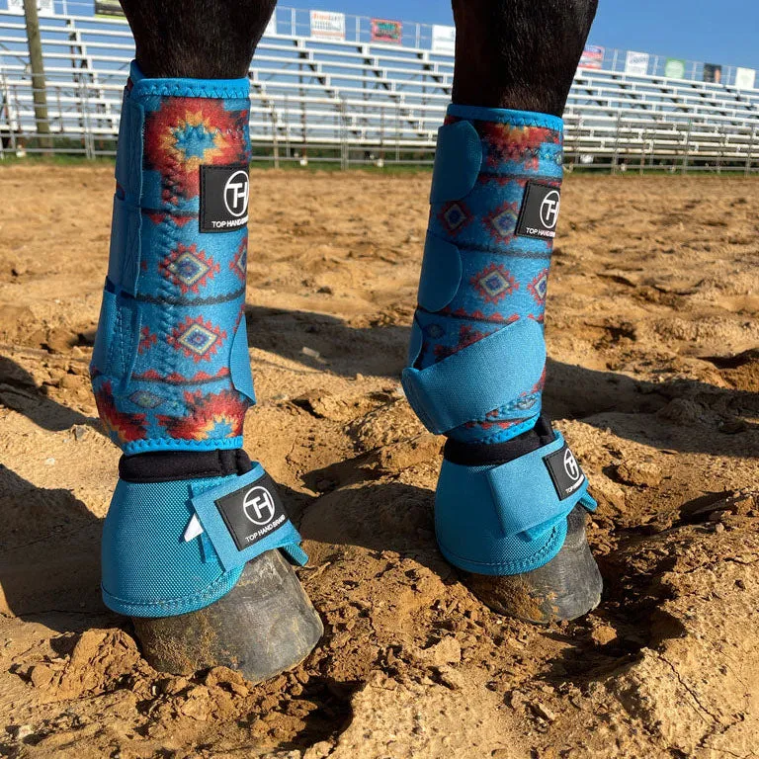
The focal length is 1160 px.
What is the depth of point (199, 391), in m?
0.856
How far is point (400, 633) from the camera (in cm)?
89.8
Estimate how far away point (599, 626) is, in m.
0.924
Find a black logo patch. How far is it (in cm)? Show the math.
Position in the image: (252, 512)
Edge pixels: (231, 535), (276, 485)
Span in the image = sqrt((276 - 231)^2 + (535 - 485)^2) = 67 px
Actual span ≈ 5.0 cm
Distance = focal length * actual span / span in the image = 1160 * 5.0 / 67 = 86.6 cm
